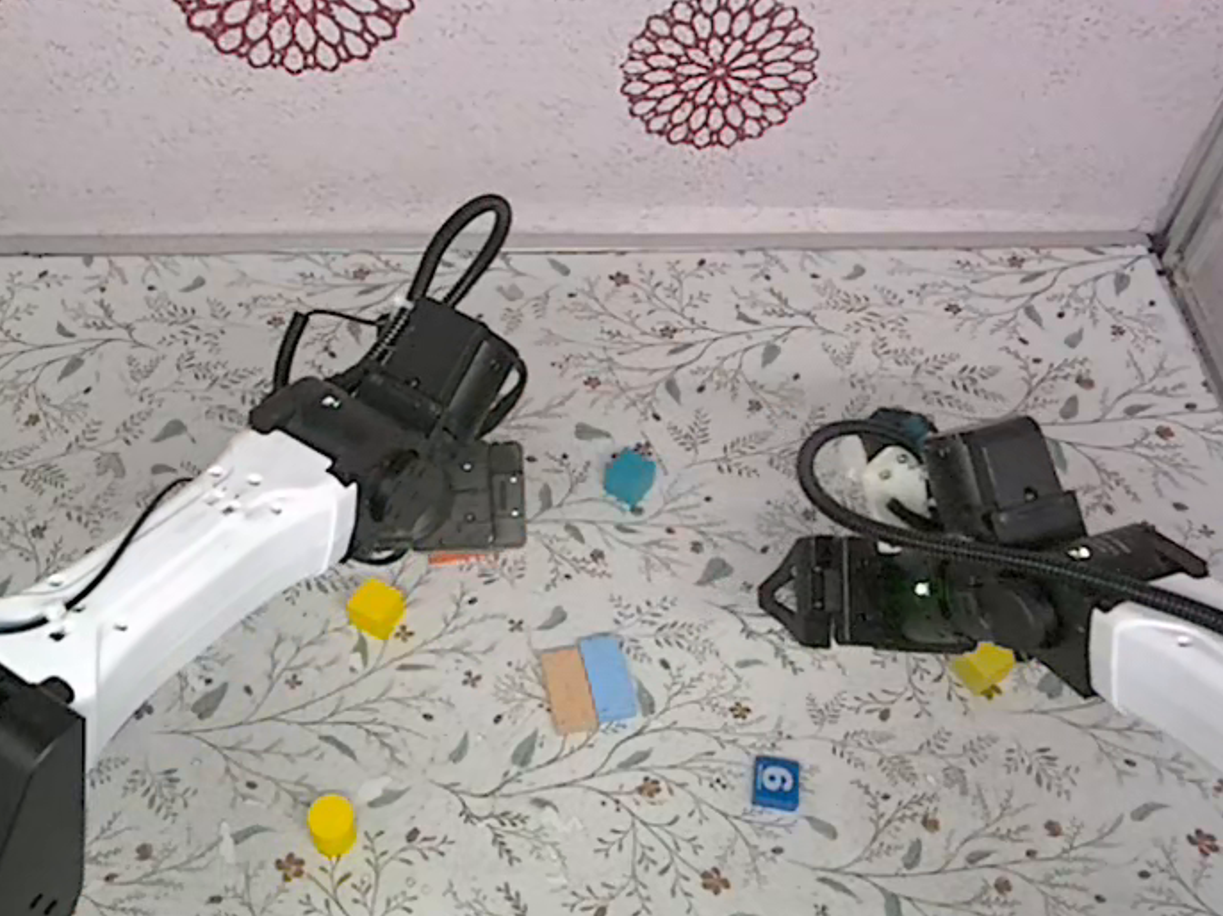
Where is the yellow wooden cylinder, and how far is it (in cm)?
(330, 824), 86.8 cm
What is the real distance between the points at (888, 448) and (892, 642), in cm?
11.7
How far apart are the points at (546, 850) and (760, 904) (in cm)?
14.2
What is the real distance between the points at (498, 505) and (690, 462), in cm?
31.0
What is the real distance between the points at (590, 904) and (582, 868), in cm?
2.4
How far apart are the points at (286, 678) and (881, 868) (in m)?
0.43
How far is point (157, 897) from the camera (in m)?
0.86
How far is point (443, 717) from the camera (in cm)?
94.2
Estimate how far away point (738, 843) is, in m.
0.89
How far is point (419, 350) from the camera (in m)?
0.70
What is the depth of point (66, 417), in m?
1.11
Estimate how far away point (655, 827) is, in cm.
89.3
